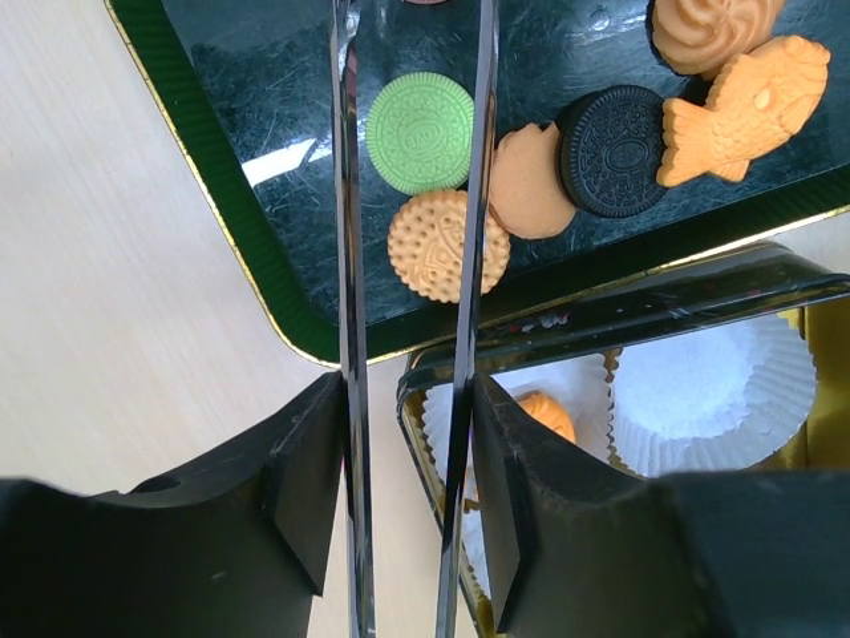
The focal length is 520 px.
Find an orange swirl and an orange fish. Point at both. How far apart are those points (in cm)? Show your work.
Orange swirl: pixel (697, 33), depth: about 17.1 cm
Orange fish: pixel (765, 93), depth: about 17.0 cm
Difference in the image plane: about 3.0 cm
Depth difference = 17.1 - 17.0 = 0.1 cm
Straight-line distance = sqrt(difference in the image plane^2 + depth difference^2) = sqrt(3.0^2 + 0.1^2) = 3.0 cm
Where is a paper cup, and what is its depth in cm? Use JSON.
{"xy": [709, 399], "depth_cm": 23.2}
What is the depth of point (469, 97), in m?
0.188
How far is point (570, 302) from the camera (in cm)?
20.8
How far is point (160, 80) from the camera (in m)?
0.185
